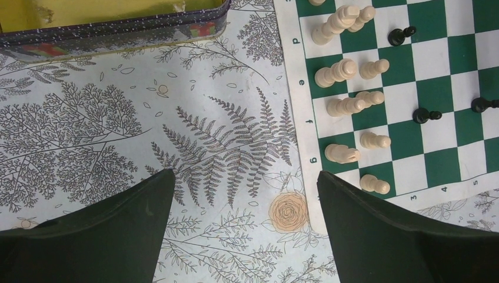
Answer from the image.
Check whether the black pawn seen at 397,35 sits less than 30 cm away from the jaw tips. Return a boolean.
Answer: True
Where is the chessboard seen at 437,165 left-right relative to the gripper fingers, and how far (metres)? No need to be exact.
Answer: Just about 0.20 m to the right.
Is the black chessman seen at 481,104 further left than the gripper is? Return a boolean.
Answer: False
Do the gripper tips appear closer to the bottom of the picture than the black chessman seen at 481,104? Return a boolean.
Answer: True.
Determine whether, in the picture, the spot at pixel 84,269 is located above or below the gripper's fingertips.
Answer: The spot at pixel 84,269 appears below the gripper's fingertips in the picture.
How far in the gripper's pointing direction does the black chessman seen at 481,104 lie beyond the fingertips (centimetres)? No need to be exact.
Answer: Still 11 cm.
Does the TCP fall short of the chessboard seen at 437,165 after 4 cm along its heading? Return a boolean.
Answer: True
